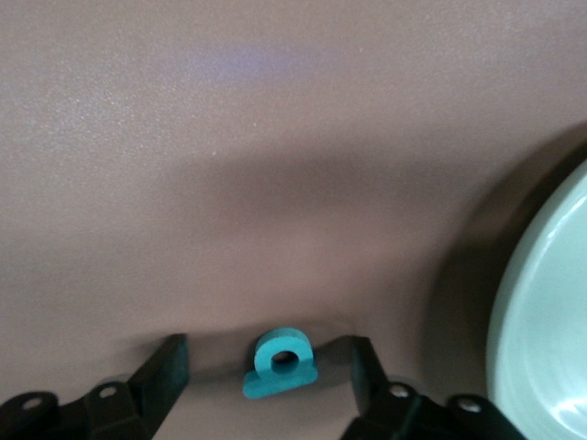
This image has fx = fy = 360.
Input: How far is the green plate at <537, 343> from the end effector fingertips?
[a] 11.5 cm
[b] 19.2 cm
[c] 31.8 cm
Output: a
